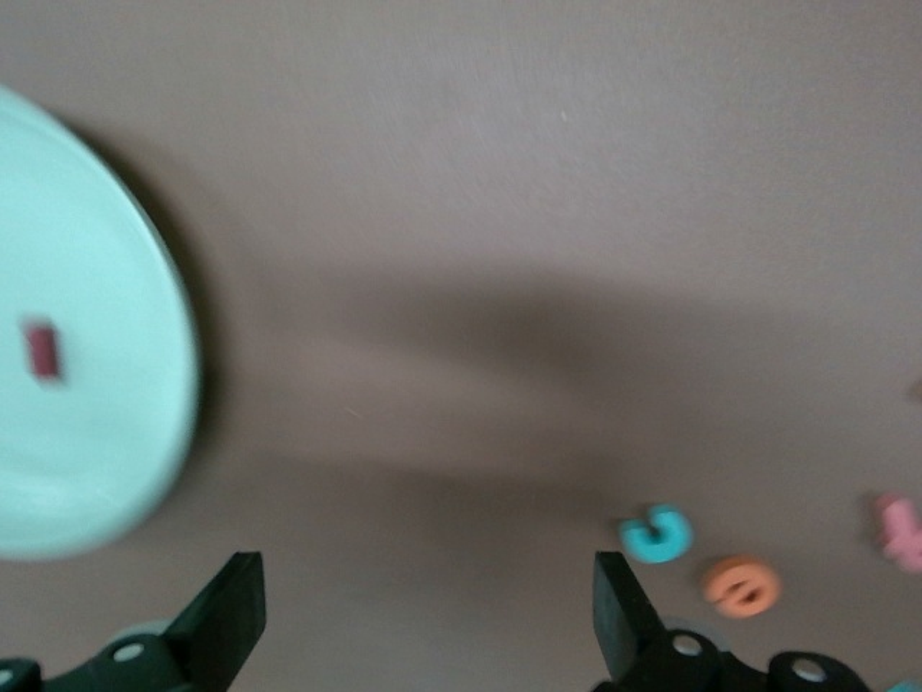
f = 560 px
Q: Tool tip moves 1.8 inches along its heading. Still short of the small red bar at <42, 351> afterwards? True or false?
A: true
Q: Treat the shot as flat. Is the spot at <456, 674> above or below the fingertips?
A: below
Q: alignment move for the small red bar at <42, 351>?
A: left by 6.9 inches, up by 2.2 inches
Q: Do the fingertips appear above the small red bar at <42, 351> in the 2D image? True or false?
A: false
